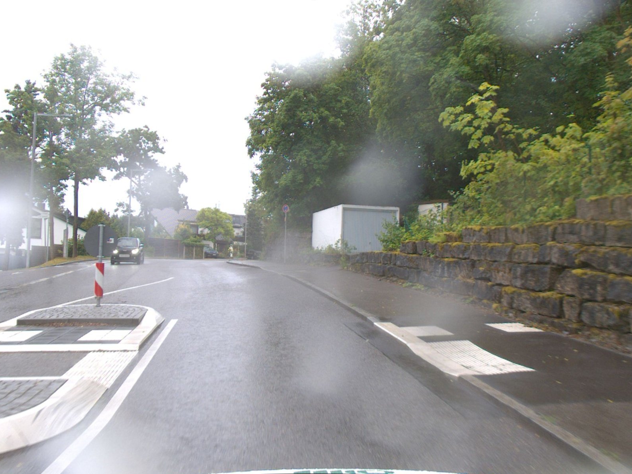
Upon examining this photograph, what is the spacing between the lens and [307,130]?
3615 cm

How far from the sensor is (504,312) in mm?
11128

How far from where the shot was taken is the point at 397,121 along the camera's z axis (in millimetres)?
28450

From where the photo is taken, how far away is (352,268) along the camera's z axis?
74.0ft

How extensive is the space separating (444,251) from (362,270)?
5974 mm

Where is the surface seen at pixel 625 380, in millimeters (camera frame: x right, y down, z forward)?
(2909, 1290, 6027)

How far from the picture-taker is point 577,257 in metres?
9.79

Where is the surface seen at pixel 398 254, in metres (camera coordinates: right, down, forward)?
(2.43, 0.48, 18.77)

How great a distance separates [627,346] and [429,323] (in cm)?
295

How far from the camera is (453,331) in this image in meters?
9.18

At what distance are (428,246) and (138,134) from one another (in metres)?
53.5

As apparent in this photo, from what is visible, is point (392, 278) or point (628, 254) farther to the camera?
point (392, 278)

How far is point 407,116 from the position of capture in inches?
1044

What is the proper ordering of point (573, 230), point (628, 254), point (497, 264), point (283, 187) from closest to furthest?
point (628, 254) → point (573, 230) → point (497, 264) → point (283, 187)

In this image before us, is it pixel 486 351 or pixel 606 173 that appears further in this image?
pixel 606 173

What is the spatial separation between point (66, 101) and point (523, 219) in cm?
3966

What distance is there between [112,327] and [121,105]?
41612 mm

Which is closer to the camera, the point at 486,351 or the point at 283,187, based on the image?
the point at 486,351

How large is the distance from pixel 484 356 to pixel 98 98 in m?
43.3

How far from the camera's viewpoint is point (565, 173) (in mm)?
11588

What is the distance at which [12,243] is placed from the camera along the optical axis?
483cm

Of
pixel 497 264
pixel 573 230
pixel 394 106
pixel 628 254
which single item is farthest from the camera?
pixel 394 106

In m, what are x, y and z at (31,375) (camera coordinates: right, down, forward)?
(-2.18, 1.01, 4.87)
